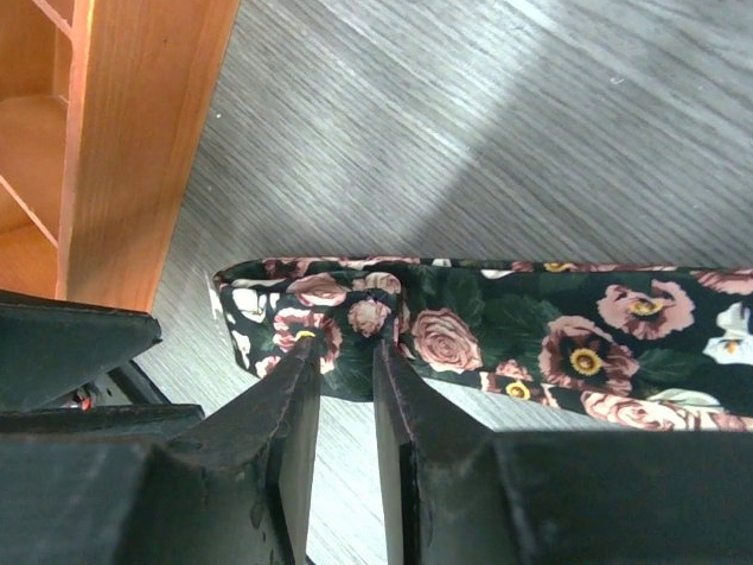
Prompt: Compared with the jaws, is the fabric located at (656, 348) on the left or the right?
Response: right

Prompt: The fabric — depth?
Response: 4.4 inches.

